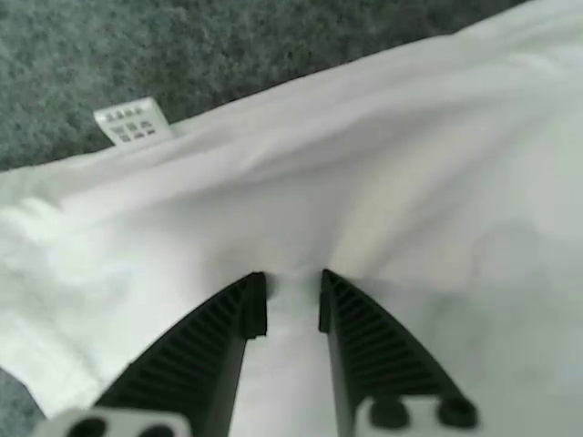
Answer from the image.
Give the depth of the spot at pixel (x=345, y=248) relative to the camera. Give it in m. 0.14
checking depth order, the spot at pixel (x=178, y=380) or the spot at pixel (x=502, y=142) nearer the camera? spot at pixel (x=178, y=380)
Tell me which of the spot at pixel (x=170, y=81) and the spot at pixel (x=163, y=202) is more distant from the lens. spot at pixel (x=163, y=202)
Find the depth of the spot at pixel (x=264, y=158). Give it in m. 0.13
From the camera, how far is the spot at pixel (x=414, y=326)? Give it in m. 0.15
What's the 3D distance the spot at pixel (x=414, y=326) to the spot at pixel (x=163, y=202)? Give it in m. 0.10
